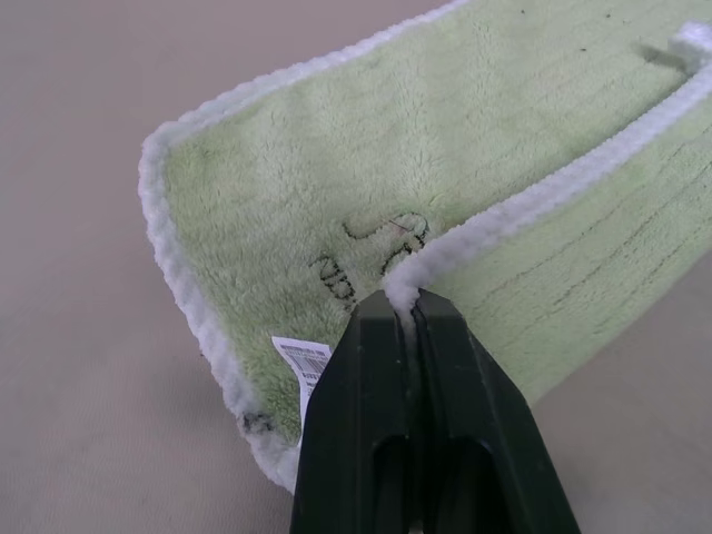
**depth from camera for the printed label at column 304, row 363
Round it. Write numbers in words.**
Ten centimetres

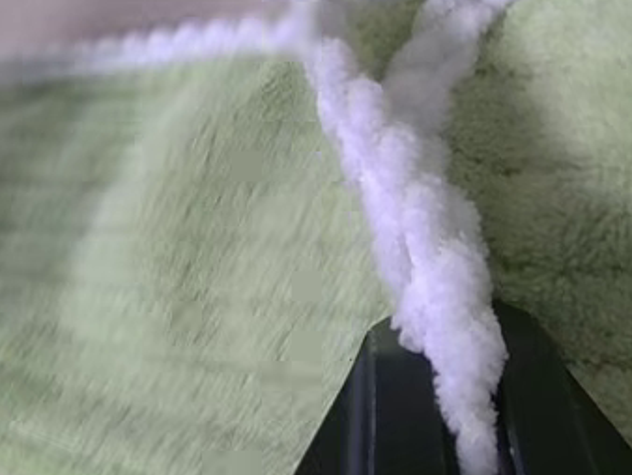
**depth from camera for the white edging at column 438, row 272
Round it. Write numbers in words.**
Eight centimetres

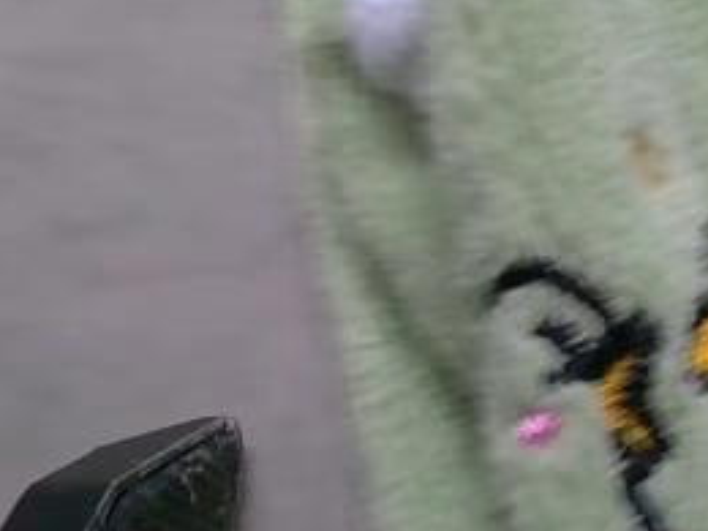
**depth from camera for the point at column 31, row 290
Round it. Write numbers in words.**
Ten centimetres

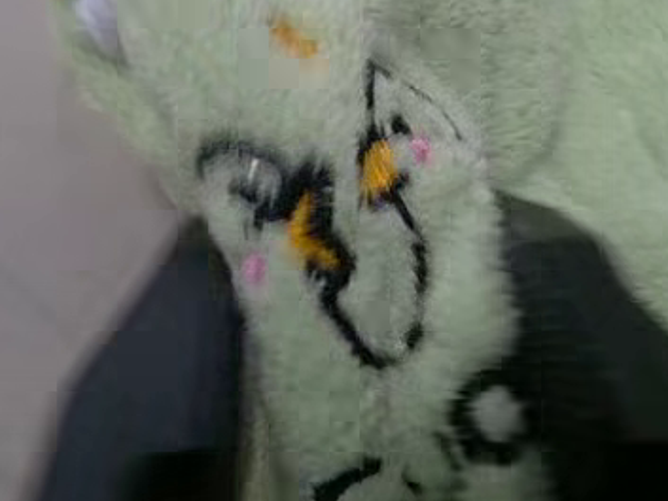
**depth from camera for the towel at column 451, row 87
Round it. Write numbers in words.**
Nine centimetres

